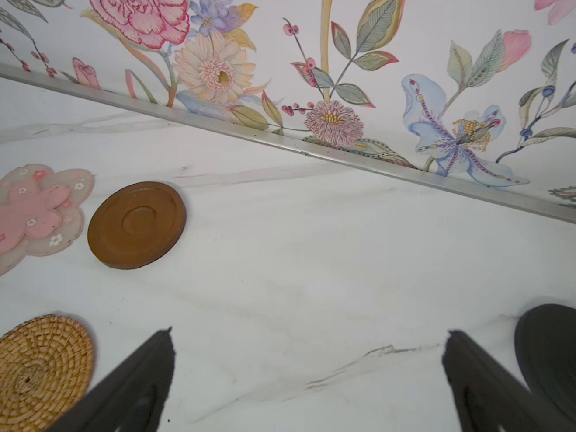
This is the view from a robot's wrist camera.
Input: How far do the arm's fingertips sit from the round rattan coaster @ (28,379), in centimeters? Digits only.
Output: 33.2
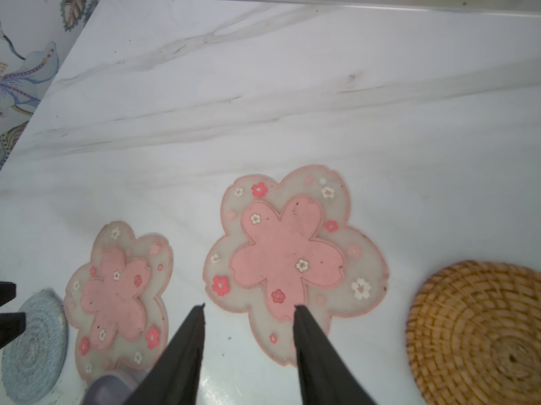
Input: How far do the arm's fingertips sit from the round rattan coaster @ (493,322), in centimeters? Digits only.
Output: 16.0
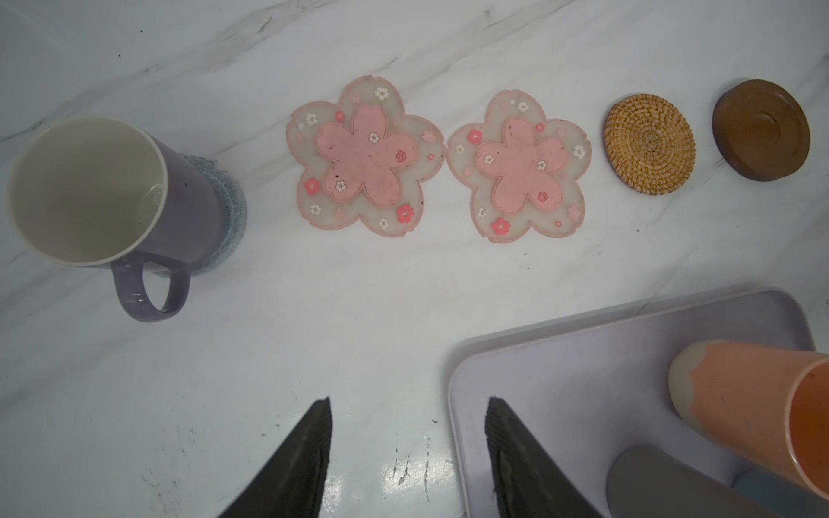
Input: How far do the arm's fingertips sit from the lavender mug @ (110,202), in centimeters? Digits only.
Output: 27.9
